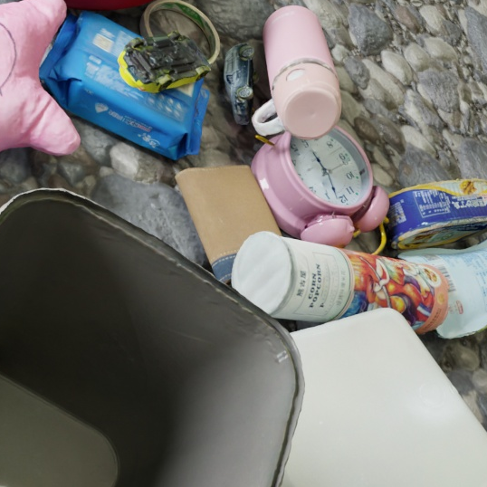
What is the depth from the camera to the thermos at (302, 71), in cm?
82.1
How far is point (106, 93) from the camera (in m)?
0.727
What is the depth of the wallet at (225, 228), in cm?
75.6
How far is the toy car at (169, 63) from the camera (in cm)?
72.7
